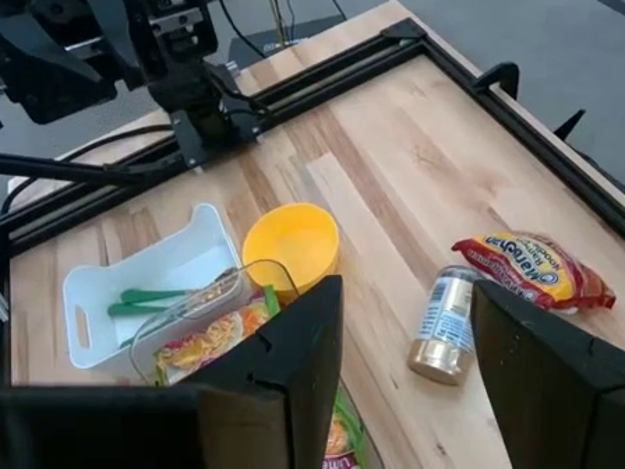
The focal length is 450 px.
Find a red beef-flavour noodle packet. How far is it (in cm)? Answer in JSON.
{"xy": [523, 260], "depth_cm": 46.1}
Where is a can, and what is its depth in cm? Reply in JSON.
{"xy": [442, 351], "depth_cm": 43.1}
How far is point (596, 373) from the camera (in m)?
0.062
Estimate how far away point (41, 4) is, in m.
0.258
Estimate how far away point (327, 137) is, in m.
0.698
